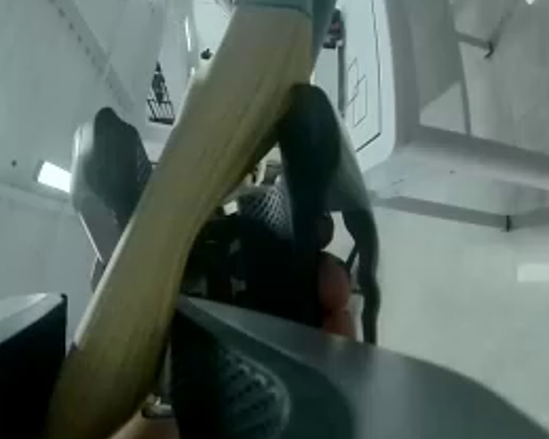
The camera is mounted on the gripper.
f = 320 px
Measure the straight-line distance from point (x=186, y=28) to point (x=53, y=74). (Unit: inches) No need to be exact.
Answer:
They're about 124 in apart.
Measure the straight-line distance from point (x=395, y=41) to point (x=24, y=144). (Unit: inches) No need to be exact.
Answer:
They're about 116 in apart.
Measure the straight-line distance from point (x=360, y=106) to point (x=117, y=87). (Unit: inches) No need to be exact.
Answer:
They're about 171 in apart.
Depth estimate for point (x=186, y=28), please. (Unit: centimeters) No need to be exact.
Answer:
478 cm, roughly.
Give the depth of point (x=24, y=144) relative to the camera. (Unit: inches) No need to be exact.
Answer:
The camera is 87 in from point (x=24, y=144).
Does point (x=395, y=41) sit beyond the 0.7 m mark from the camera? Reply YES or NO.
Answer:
NO.
